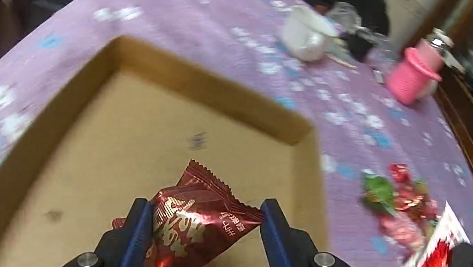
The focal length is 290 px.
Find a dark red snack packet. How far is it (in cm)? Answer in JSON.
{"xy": [195, 232], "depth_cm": 10.8}
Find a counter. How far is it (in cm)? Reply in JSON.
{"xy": [209, 3], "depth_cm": 43.2}
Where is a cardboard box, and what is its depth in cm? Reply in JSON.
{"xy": [163, 59], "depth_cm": 25.0}
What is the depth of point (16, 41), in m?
0.996
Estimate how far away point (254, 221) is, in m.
0.109
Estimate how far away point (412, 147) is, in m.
0.400
